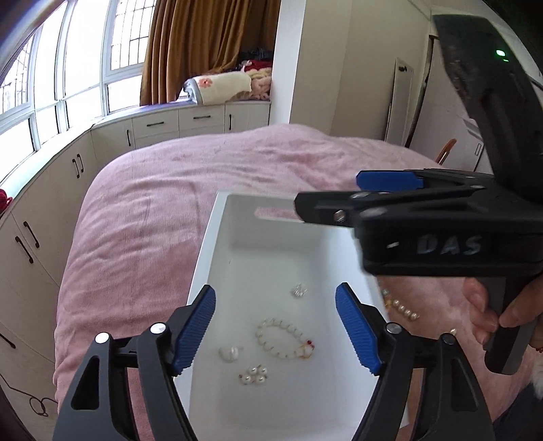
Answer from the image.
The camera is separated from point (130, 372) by 16.2 centimetres.
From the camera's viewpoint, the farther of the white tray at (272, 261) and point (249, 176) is point (249, 176).
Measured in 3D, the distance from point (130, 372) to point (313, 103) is 160.6 centimetres.
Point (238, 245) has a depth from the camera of 33.2 centimetres.
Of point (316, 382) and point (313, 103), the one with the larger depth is point (313, 103).
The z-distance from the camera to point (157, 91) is 128.6 centimetres.
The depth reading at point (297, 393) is 18.9 centimetres.
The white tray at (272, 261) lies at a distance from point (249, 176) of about 25.5 centimetres.
